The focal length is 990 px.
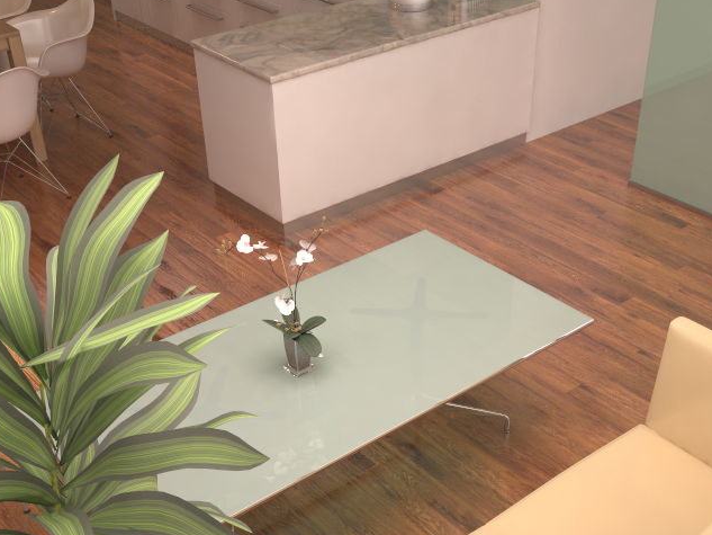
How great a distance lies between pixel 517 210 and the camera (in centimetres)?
567

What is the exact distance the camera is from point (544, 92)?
641 centimetres

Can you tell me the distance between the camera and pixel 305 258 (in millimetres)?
3193

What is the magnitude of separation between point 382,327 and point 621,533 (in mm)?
1175

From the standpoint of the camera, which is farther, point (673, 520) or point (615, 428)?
point (615, 428)

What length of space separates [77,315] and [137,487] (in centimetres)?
38

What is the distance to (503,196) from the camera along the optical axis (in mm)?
5825

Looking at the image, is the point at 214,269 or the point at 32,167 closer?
the point at 214,269

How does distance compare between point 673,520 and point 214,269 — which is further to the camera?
point 214,269

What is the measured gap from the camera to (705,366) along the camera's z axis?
123 inches

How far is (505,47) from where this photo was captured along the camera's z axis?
5.98 m

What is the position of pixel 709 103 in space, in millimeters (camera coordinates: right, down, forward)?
(1869, -862, 5327)

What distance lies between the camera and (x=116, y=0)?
881cm

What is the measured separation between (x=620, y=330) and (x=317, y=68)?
78.6 inches

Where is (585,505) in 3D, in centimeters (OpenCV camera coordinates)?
(71, 73, 301)

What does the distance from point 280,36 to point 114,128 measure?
1.82 meters

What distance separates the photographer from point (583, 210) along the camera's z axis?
5656mm

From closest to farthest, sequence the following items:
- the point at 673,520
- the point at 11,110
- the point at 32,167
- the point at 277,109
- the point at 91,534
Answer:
the point at 91,534 → the point at 673,520 → the point at 277,109 → the point at 11,110 → the point at 32,167

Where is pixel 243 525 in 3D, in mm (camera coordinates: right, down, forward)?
(-190, 433, 1641)

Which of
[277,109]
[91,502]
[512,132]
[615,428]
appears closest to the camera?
[91,502]

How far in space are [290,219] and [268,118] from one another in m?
0.57

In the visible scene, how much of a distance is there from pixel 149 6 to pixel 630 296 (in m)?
5.16

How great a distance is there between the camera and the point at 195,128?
268 inches
